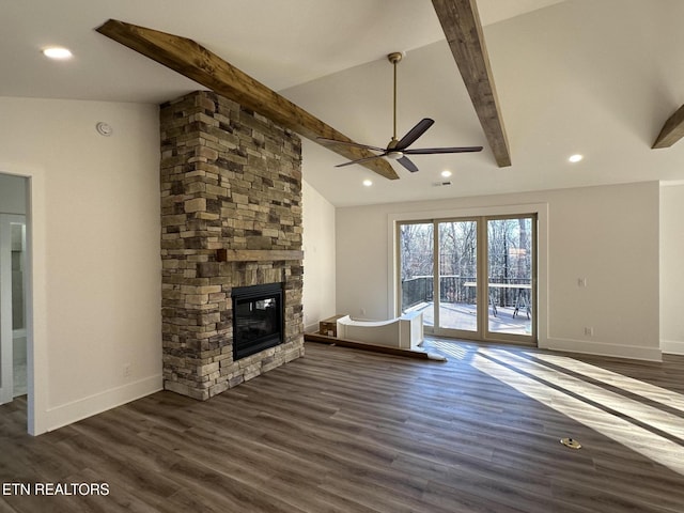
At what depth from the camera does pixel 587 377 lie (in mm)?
4086

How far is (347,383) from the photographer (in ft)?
12.8

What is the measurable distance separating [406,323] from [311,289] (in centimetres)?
218

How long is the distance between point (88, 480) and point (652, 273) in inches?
269

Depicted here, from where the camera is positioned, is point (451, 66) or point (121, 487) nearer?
point (121, 487)

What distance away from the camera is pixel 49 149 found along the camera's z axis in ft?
9.41

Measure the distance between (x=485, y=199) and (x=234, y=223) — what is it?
14.3 ft

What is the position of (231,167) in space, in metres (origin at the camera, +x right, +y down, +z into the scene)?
(-1.24, -1.00, 3.70)

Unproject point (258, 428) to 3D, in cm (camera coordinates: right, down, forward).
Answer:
(-73, 150, 289)

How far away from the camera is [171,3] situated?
1992 mm

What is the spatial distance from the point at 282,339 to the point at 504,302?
12.8 feet

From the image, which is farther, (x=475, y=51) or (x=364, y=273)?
(x=364, y=273)

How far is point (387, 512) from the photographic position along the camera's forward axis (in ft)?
6.35

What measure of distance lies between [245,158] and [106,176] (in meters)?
1.39

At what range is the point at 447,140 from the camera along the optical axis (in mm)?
4387

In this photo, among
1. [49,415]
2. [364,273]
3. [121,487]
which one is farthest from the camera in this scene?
[364,273]

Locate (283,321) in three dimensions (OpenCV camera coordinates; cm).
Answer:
(-81, 90, 461)

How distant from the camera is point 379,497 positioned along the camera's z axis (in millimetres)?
2061

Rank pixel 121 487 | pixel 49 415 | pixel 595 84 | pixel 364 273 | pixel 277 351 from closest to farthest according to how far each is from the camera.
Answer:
pixel 121 487
pixel 49 415
pixel 595 84
pixel 277 351
pixel 364 273

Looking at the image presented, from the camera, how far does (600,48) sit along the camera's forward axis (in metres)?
3.01

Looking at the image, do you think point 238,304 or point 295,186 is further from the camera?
point 295,186

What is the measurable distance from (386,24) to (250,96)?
4.61ft

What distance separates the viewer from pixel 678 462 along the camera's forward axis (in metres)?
2.42
